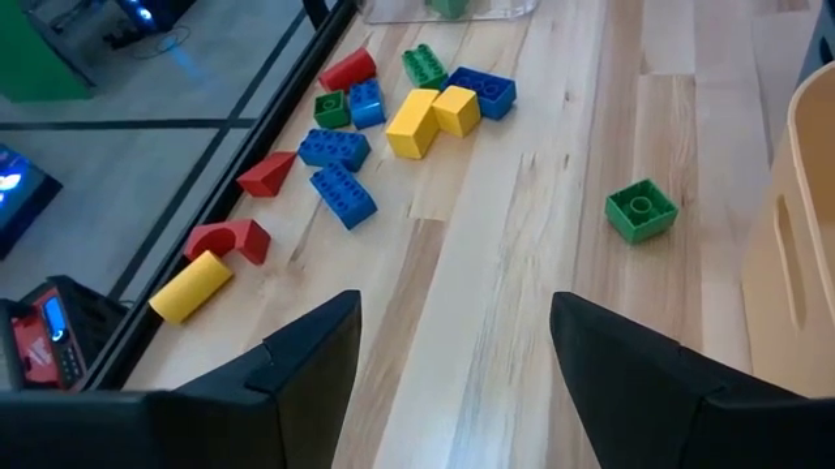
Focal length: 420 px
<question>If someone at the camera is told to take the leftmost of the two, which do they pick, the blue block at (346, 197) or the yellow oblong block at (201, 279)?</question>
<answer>the yellow oblong block</answer>
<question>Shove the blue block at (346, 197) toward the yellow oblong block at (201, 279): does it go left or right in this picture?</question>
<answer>left</answer>
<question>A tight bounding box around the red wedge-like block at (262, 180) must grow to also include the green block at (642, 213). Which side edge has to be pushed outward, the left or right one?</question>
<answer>right</answer>
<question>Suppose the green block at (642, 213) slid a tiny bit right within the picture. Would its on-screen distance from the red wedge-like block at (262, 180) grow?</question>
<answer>yes</answer>
